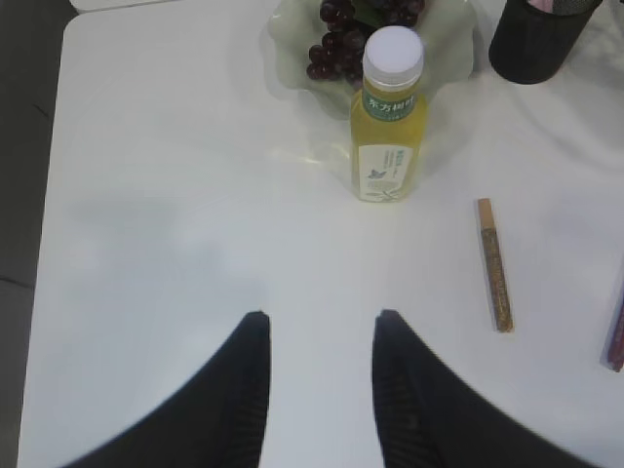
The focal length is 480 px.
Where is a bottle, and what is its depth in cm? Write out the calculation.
Location: (388, 111)
Opposite edges: (351, 114), (426, 114)
Span in the image = 426 - 351 = 75 px
Actual span: about 5.9 cm
Distance from the camera = focal length * actual span / span in the image = 480 * 5.9 / 75 = 37.8 cm
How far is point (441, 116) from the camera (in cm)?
52.7
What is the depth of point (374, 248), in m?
0.481
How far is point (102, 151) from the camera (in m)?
0.549
